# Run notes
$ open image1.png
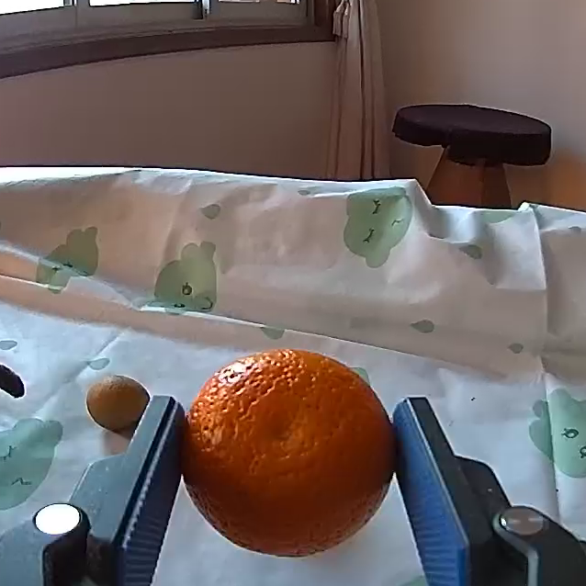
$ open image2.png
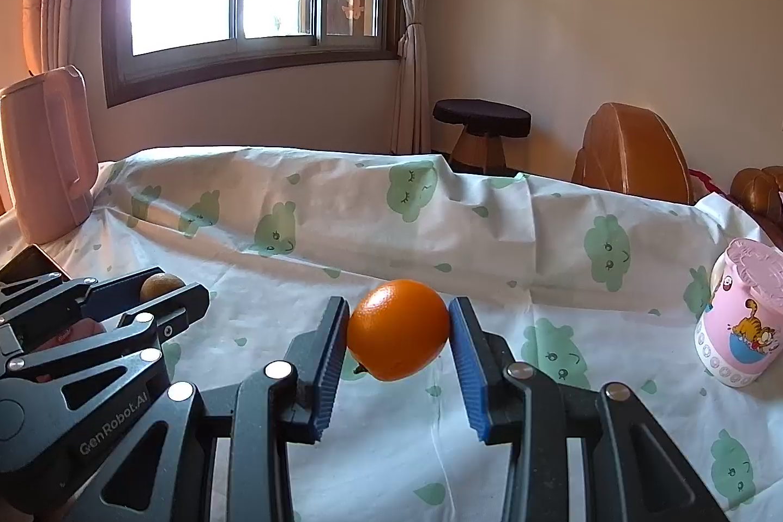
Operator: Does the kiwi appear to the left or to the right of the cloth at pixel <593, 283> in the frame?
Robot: left
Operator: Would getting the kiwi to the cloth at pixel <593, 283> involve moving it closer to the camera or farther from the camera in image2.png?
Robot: farther
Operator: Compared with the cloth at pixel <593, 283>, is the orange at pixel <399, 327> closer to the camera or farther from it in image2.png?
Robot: closer
